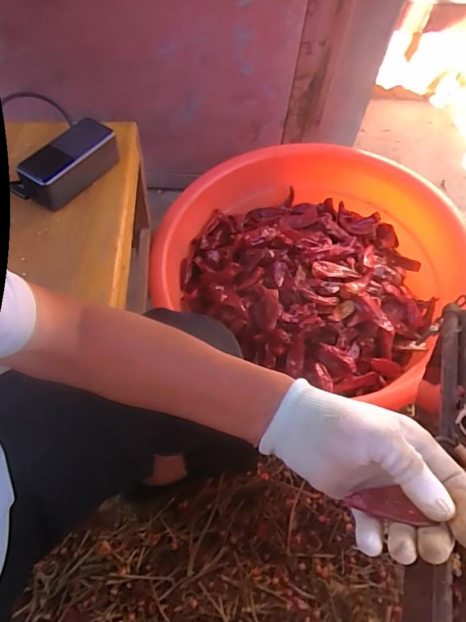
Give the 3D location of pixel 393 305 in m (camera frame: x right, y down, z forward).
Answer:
(0.299, -0.011, 0.802)

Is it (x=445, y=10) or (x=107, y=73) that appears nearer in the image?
(x=107, y=73)

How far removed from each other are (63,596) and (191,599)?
189 millimetres

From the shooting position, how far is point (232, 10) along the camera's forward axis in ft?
2.479

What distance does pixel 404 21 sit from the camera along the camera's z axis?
1055 mm

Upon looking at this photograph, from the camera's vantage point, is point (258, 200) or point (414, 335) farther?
point (258, 200)

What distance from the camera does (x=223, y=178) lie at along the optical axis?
35.04 inches

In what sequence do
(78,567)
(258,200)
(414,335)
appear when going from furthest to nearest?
(258,200), (414,335), (78,567)

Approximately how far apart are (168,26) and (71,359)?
27.15 inches

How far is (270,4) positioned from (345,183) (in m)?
0.359

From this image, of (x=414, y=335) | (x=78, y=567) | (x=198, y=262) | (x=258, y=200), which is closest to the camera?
(x=78, y=567)

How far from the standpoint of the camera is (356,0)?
78.6cm

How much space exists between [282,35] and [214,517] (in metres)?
0.865

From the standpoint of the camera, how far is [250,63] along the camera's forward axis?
0.836 meters

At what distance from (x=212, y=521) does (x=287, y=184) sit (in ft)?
2.268

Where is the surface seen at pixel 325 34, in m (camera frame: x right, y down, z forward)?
(0.173, -0.518, 0.805)

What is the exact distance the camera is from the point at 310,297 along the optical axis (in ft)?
2.452

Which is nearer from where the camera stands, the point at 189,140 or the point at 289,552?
the point at 289,552

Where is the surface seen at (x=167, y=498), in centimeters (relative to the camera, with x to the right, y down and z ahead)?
(-11.4, 32.6, 74.7)

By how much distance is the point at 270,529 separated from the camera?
69.7 cm

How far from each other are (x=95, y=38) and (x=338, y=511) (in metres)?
0.946

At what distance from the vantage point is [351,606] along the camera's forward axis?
26.36 inches

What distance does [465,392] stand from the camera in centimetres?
43.3
